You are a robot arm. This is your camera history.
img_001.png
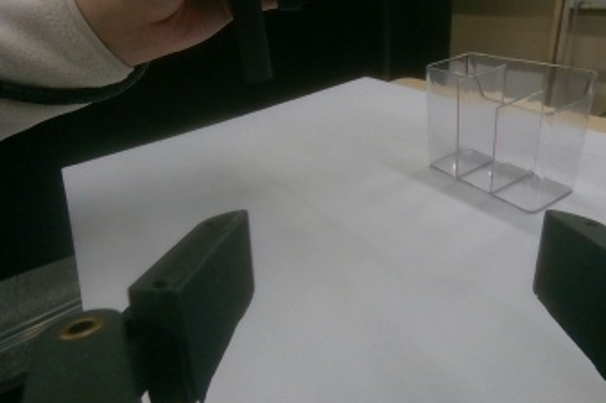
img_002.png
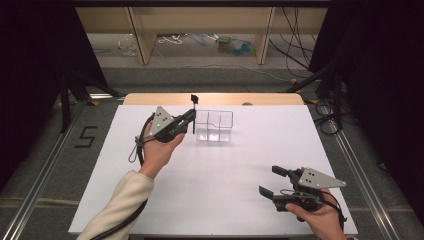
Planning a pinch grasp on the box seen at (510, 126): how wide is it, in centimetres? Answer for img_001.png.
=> 13 cm.
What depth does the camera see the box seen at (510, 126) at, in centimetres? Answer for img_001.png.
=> 30 cm.
